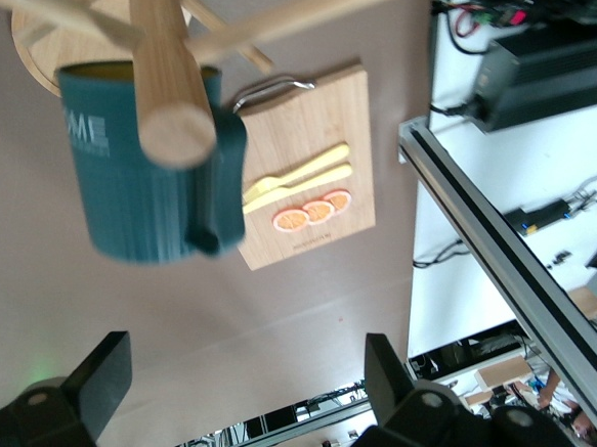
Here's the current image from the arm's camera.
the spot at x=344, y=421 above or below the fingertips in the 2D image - below
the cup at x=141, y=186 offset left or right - 4.4 centimeters left
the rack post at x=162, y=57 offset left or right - 2.8 centimeters left
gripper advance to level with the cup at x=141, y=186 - 0.7 centimeters
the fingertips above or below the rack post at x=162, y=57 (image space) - below
